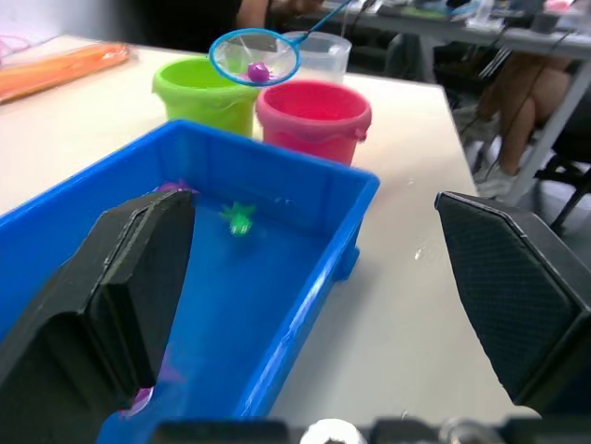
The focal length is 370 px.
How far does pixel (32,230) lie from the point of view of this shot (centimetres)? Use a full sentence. From the lens, pixel (32,230) is about 22.6 cm away.
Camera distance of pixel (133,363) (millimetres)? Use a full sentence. Pixel (133,363) appears at a camera distance of 66 mm.
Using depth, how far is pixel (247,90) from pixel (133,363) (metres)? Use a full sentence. As the crow flies, pixel (247,90) to pixel (133,363) is 0.327 m.
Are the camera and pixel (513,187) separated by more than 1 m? yes
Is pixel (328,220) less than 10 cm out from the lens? no
